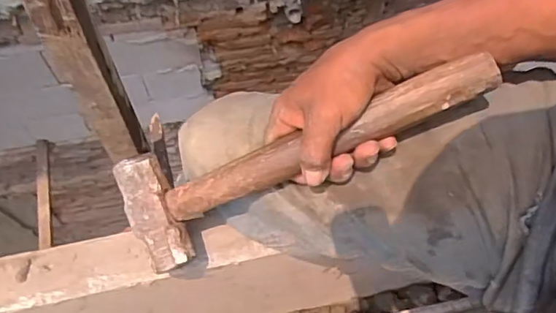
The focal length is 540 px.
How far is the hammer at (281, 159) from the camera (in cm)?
42.6
